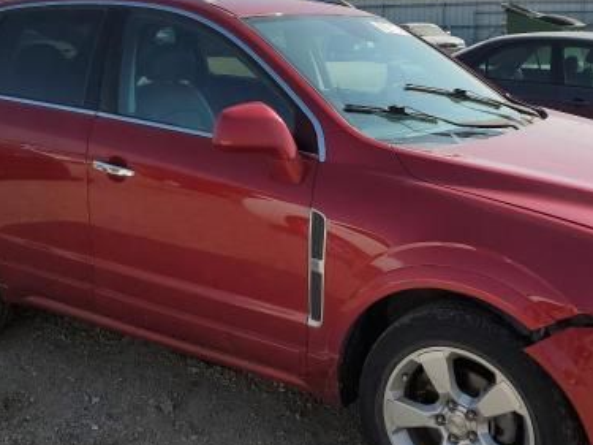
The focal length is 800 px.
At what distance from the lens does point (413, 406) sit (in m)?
2.72

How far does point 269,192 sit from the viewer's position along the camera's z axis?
2870mm

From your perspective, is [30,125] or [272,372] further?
[30,125]

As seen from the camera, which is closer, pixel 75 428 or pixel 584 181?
pixel 584 181

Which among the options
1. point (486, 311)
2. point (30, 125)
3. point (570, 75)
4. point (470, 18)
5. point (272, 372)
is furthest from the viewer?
point (470, 18)

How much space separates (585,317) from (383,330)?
83 cm

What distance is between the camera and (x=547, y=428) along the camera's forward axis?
2410mm

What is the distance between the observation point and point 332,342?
2.84 m

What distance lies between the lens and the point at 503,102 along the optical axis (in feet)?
12.4

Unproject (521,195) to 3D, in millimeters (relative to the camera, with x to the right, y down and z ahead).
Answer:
(710, -84, 2496)

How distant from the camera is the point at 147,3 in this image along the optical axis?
11.4 ft

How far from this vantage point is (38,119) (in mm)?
3626

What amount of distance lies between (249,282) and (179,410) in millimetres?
852

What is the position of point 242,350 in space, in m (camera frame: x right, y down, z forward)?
(-0.20, 0.49, 3.13)

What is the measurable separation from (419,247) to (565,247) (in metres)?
0.46

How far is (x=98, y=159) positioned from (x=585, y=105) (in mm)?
5261

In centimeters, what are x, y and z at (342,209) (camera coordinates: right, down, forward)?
(16, -4, 271)

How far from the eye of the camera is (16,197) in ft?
12.2

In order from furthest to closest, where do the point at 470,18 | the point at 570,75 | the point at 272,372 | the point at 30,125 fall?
the point at 470,18 > the point at 570,75 > the point at 30,125 > the point at 272,372

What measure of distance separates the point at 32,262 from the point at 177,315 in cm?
91

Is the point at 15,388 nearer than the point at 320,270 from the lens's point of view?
No

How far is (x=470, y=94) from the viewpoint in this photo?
364cm

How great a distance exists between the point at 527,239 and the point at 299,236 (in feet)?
2.65
